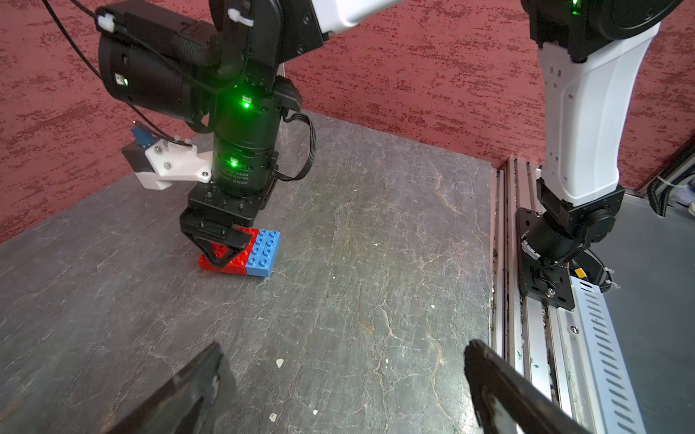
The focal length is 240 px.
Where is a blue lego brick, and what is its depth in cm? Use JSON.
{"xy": [264, 250], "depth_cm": 35.5}
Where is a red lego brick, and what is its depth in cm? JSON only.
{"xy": [237, 268], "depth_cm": 34.2}
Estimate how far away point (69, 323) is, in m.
0.301
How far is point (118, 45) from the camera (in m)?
0.176
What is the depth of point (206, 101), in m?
0.204
